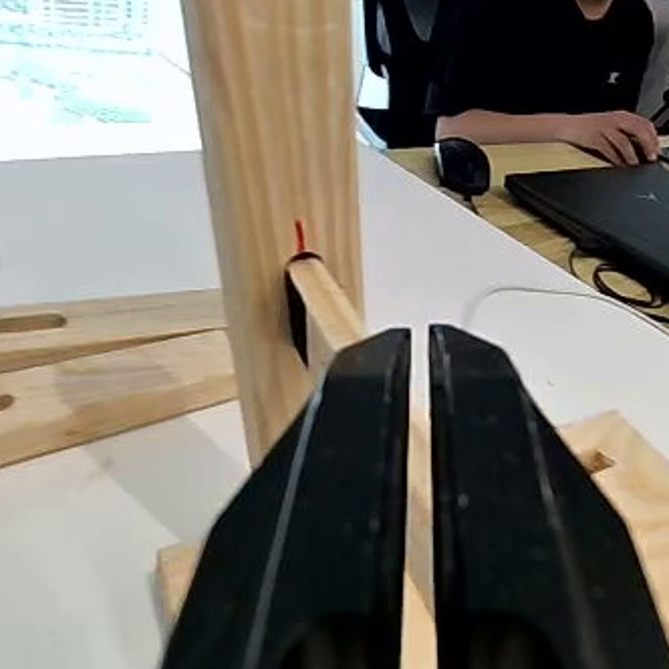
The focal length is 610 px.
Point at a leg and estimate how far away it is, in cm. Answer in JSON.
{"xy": [250, 87], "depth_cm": 13.7}
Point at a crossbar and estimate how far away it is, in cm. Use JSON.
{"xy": [319, 309], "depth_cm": 13.7}
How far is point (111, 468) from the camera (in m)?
0.26
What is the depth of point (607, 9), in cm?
107.3
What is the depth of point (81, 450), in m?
0.26
